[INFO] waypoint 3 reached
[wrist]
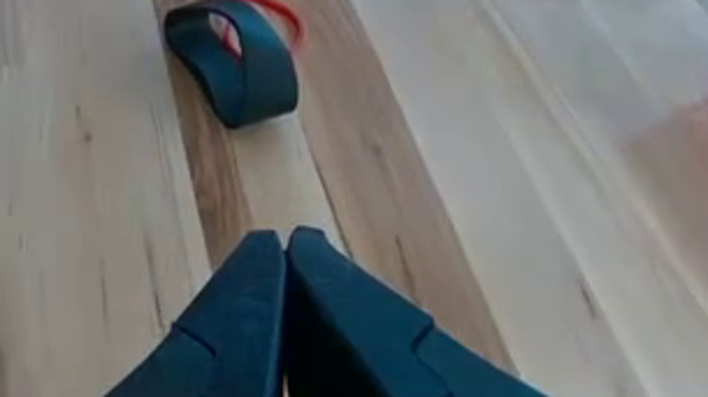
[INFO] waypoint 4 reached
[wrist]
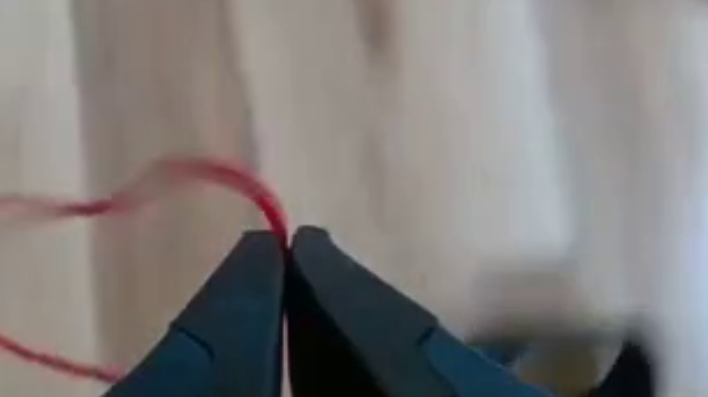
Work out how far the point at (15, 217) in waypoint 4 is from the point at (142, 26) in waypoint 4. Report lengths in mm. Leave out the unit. 55
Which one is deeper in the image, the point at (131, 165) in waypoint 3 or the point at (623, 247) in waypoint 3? point at (623, 247) in waypoint 3
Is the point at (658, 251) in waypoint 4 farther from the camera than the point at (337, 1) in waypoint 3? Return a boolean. false
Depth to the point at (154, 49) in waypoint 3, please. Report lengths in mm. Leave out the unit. 252
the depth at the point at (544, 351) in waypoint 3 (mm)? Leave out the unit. 248
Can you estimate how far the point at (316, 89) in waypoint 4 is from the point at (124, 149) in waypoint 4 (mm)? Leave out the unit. 52
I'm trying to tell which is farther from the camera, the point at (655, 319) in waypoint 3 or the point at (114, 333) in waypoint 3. point at (655, 319) in waypoint 3
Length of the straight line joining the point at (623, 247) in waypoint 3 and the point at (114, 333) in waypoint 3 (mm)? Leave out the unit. 187
